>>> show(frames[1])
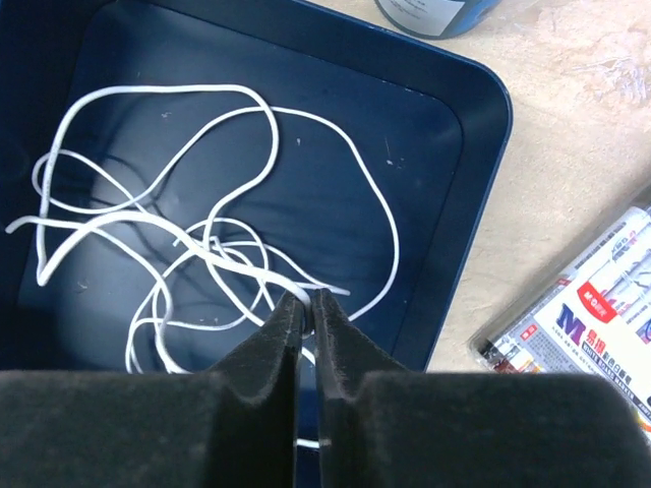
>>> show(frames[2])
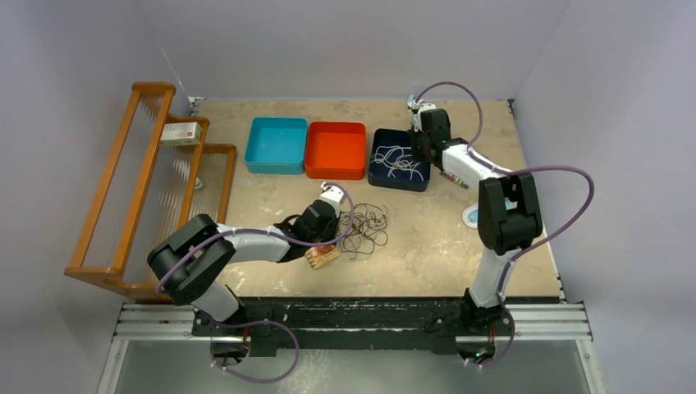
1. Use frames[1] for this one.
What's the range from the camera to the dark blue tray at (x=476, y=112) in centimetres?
18.2
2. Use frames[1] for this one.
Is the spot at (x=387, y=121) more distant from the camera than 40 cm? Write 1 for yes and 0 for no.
0
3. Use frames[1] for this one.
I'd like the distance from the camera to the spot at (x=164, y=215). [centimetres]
20.8
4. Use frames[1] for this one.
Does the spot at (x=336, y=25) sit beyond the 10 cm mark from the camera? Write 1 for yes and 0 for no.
1
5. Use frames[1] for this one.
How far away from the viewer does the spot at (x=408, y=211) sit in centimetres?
21.3
